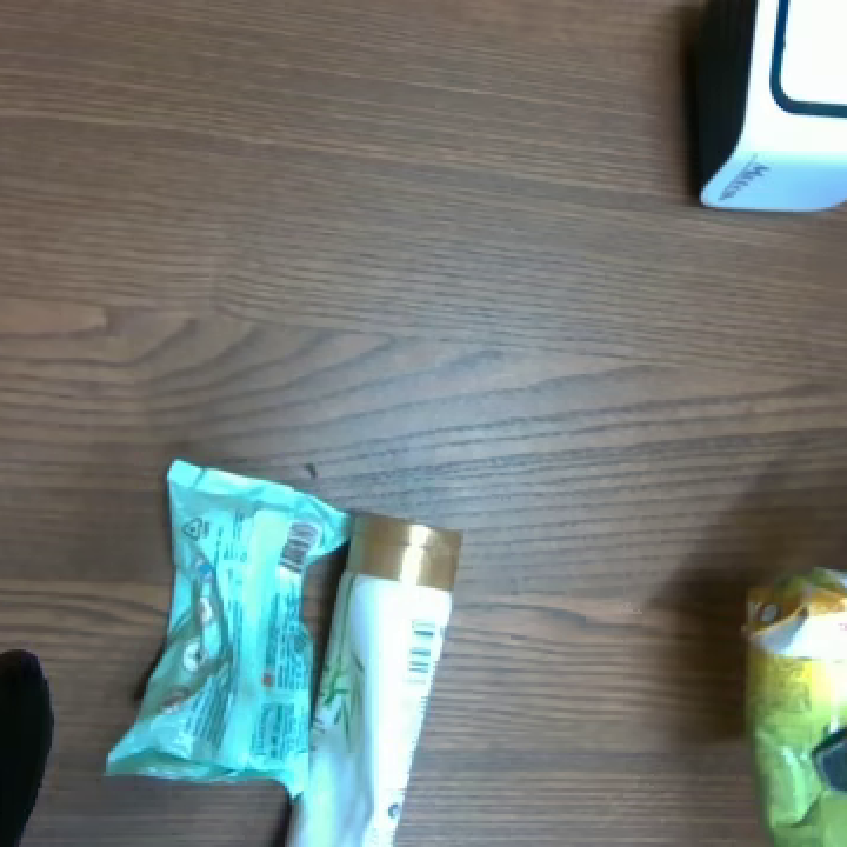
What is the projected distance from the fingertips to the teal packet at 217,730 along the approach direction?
148 millimeters.
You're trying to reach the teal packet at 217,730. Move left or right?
Left.
